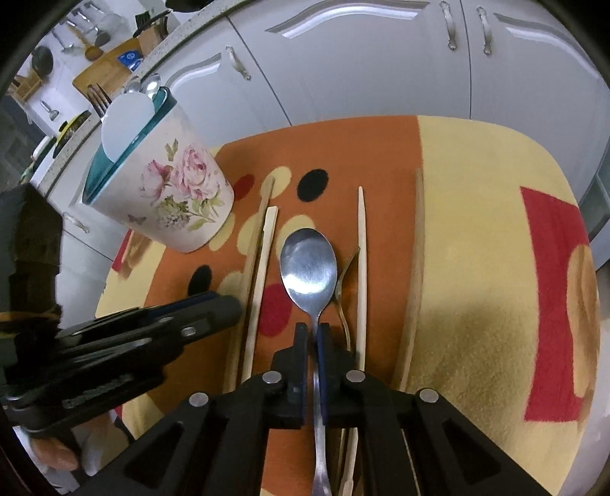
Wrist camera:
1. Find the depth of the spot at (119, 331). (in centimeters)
The depth of the spot at (119, 331) is 11.6 cm.
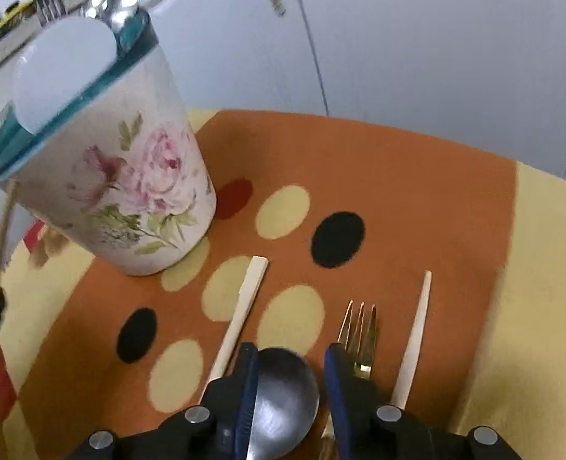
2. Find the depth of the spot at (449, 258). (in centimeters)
The depth of the spot at (449, 258) is 14.5 cm.
